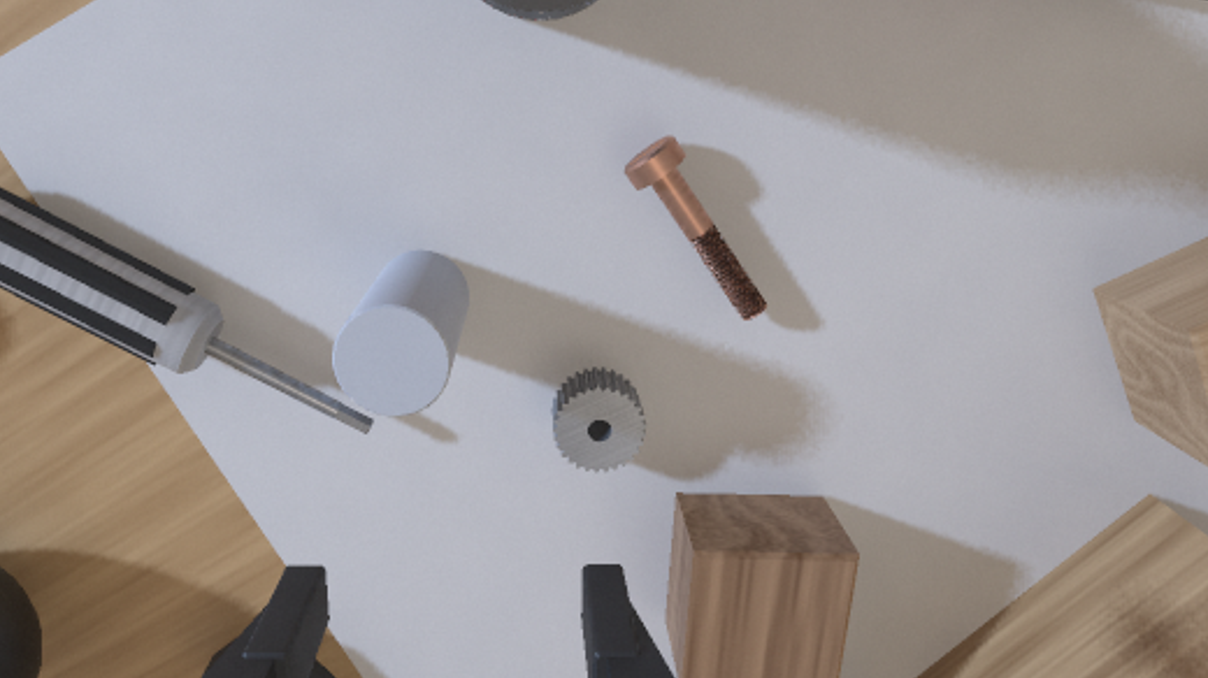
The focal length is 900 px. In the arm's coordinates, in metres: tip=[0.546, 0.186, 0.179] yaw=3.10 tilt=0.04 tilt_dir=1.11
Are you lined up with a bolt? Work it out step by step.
Bolt: at (693, 221)
Going straight down, the gripper lands at: (495, 332)
Offset right in the picture ≈ 0.052 m
Offset up in the picture ≈ 0.033 m
Picture right, in the arm's axes = (cos(yaw), sin(yaw)) = (cos(3.10), sin(3.10)) = (-0.999, 0.042)
Picture up, in the arm's axes = (-sin(yaw), cos(yaw)) = (-0.042, -0.999)
Move = offset right × picture right + offset up × picture up = 0.052 × (-0.999, 0.042) + 0.033 × (-0.042, -0.999) = (-0.053, -0.031) m
Target = tip + move = (0.546, 0.186) + (-0.053, -0.031) = (0.493, 0.155) m
Distance to move = √((-0.053)² + (-0.031)²) = 0.061 m
Lined up (within 0.02 m)? 0.061 ≥ 0.02, so no
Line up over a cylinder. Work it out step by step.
Cylinder: at (403, 335)
Going straight down, the gripper lands at: (495, 332)
Offset right in the picture ≈ -0.018 m
Offset up in the picture ≈ 0.017 m
Picture right, in the arm's axes = (cos(yaw), sin(yaw)) = (cos(3.10), sin(3.10)) = (-0.999, 0.042)
Picture up, in the arm's axes = (-sin(yaw), cos(yaw)) = (-0.042, -0.999)
Move = offset right × picture right + offset up × picture up = -0.018 × (-0.999, 0.042) + 0.017 × (-0.042, -0.999) = (0.017, -0.018) m
Target = tip + move = (0.546, 0.186) + (0.017, -0.018) = (0.563, 0.168) m
Distance to move = √(0.017² + (-0.018)²) = 0.025 m
Lined up already (within 0.02 m)? 0.025 ≥ 0.02, so no
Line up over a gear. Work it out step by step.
Gear: at (598, 402)
Going straight down, the gripper lands at: (495, 332)
Offset right in the picture ≈ 0.028 m
Offset up in the picture ≈ -0.015 m
Picture right, in the arm's axes = (cos(yaw), sin(yaw)) = (cos(3.10), sin(3.10)) = (-0.999, 0.042)
Picture up, in the arm's axes = (-sin(yaw), cos(yaw)) = (-0.042, -0.999)
Move = offset right × picture right + offset up × picture up = 0.028 × (-0.999, 0.042) + (-0.015) × (-0.042, -0.999) = (-0.027, 0.016) m
Target = tip + move = (0.546, 0.186) + (-0.027, 0.016) = (0.519, 0.202) m
Distance to move = √((-0.027)² + 0.016²) = 0.031 m
Lined up already (within 0.02 m)? 0.031 ≥ 0.02, so no
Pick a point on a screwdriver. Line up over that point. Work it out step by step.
Screwdriver: at (96, 286)
Going straight down, the gripper lands at: (495, 332)
Offset right in the picture ≈ -0.100 m
Offset up in the picture ≈ 0.019 m
Picture right, in the arm's axes = (cos(yaw), sin(yaw)) = (cos(3.10), sin(3.10)) = (-0.999, 0.042)
Picture up, in the arm's axes = (-sin(yaw), cos(yaw)) = (-0.042, -0.999)
Move = offset right × picture right + offset up × picture up = -0.100 × (-0.999, 0.042) + 0.019 × (-0.042, -0.999) = (0.099, -0.023) m
Target = tip + move = (0.546, 0.186) + (0.099, -0.023) = (0.645, 0.163) m
Distance to move = √(0.099² + (-0.023)²) = 0.102 m
Lined up already (within 0.02 m)? 0.102 ≥ 0.02, so no
